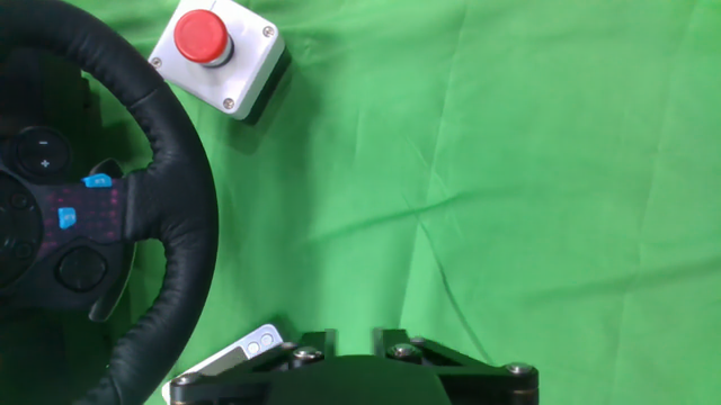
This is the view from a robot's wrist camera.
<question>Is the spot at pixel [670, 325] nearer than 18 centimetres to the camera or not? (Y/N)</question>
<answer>N</answer>
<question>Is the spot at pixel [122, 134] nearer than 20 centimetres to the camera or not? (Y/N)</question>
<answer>N</answer>
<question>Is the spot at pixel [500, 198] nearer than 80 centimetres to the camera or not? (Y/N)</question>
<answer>Y</answer>
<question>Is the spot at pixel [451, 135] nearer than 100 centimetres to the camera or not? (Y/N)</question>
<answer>Y</answer>
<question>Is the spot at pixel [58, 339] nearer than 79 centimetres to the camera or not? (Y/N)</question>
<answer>Y</answer>
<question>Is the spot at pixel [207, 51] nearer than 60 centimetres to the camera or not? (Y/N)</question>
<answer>Y</answer>
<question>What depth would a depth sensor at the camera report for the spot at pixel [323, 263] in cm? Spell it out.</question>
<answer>Forty-two centimetres</answer>
